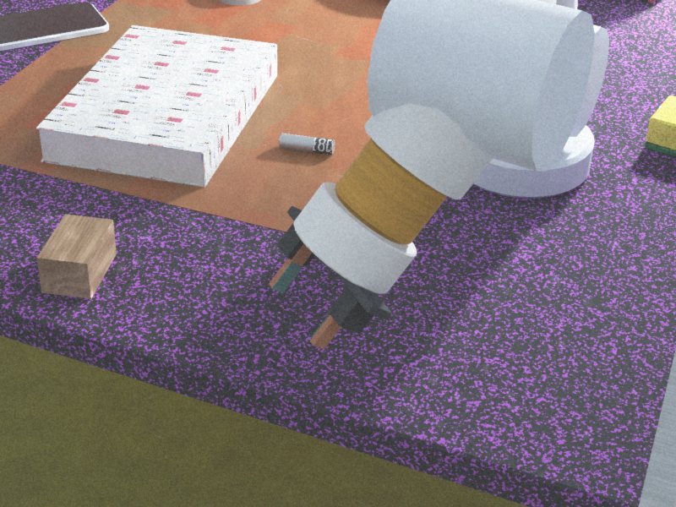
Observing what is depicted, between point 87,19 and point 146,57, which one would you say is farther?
point 87,19

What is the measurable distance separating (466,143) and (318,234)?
0.346 feet

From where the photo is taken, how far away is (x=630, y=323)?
3.064ft

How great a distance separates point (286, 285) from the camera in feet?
2.65

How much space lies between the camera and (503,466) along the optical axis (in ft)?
2.64

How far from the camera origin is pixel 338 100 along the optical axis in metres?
1.22

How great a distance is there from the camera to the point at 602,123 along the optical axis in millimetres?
1196

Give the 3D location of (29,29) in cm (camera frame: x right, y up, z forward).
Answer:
(-33.3, 24.2, 131.9)

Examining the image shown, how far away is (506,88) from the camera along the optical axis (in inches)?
27.00

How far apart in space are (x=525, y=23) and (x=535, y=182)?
0.39 metres

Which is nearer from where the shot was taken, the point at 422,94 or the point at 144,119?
the point at 422,94

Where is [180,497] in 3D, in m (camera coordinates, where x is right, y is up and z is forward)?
(-0.257, -0.398, 1.993)

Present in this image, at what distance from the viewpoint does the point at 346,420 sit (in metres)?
0.84

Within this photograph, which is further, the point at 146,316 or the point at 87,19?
the point at 87,19

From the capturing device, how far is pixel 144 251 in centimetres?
99.7

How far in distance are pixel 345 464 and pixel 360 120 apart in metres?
1.00

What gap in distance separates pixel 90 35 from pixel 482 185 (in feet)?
1.64

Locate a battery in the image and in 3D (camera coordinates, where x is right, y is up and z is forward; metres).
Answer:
[307,144], at (-0.028, 0.101, 1.125)
